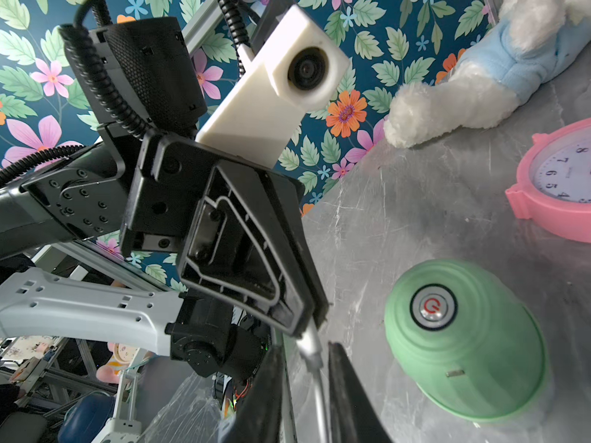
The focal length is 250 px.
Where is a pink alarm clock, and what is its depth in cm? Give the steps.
Position in the image: (576, 191)
Edge pixels: (573, 123), (573, 239)
Apparent span = 239 - 123 = 116 px
Actual span: about 10.2 cm
Distance = focal length * actual span / apparent span = 250 * 10.2 / 116 = 22.0 cm
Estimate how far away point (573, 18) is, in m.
0.282
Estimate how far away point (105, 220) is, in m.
0.194
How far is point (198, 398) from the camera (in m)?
0.449
